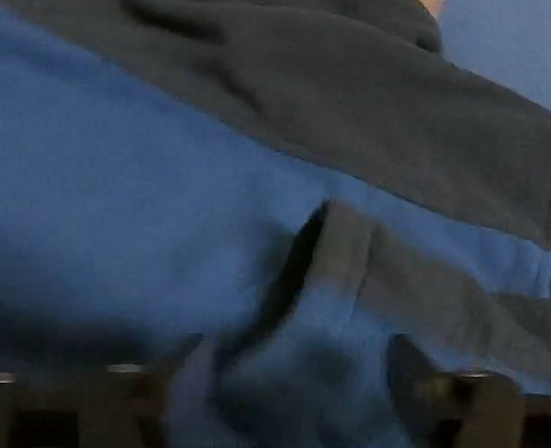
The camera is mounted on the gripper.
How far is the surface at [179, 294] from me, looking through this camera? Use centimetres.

23.8 cm from the camera.

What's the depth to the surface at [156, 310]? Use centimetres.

Its depth is about 23.0 cm.

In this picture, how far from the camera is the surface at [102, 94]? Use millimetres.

Looks like 352 mm.

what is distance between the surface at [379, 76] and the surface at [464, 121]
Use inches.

Roughly 2.4 in.

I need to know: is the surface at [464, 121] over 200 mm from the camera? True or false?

true

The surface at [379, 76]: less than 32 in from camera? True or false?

true

